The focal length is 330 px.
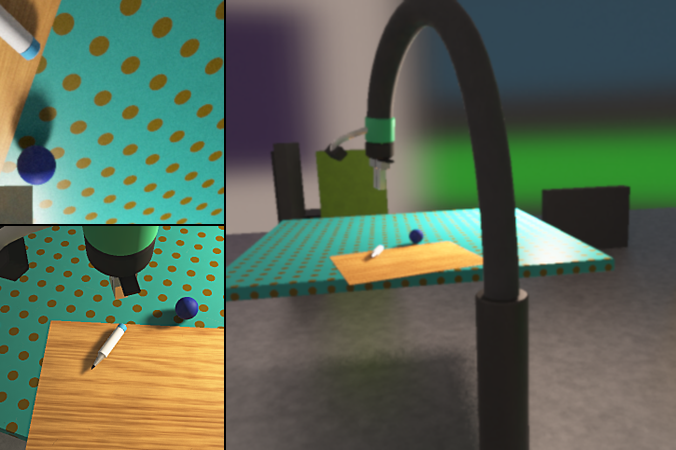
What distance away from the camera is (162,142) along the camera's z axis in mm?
396

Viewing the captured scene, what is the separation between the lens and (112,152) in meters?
0.376

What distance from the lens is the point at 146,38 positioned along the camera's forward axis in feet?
0.999

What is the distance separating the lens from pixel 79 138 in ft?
1.133

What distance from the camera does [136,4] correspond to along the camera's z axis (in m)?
0.283

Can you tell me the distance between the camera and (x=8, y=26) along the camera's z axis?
0.764 ft

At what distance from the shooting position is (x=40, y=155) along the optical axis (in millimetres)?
304

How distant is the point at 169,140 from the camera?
39.7 centimetres
